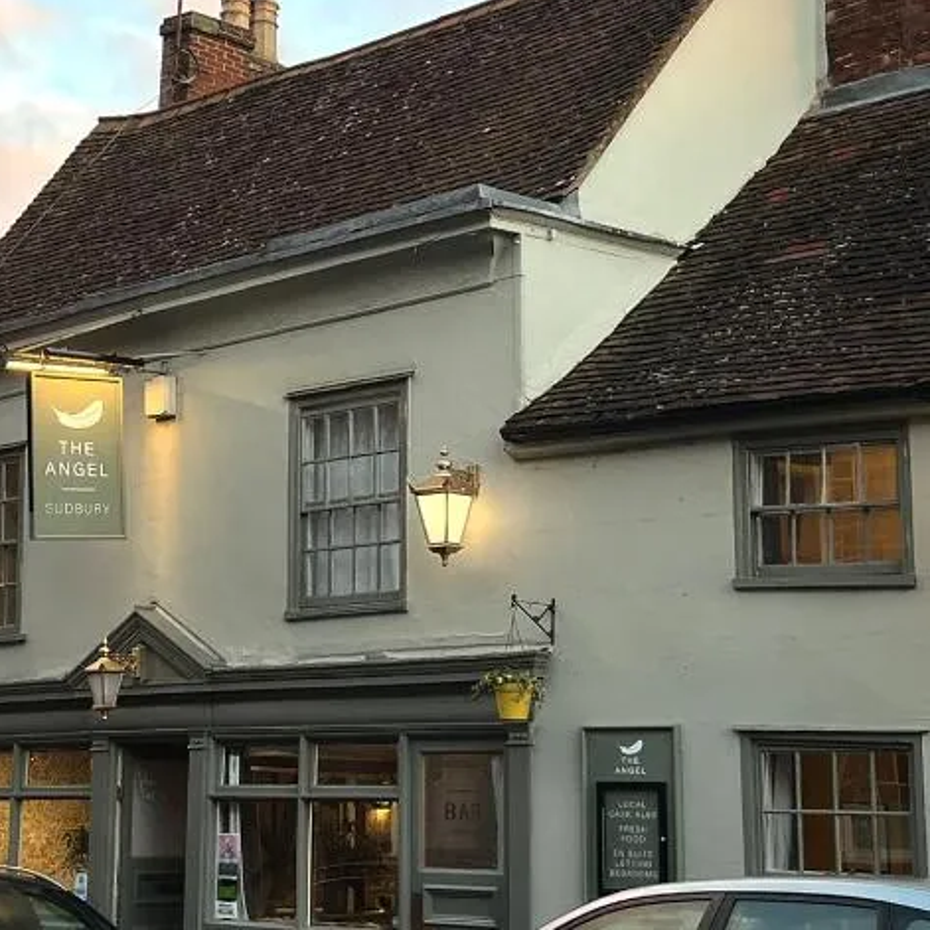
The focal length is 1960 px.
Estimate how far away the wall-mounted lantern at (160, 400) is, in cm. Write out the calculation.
Endpoints: (160, 374), (160, 421)
Physical span ≈ 40.2 cm
Apparent span = 421 - 374 = 47 px
Depth = focal length × physical span / apparent span = 1960 × 40.2 / 47 = 1676.4 cm
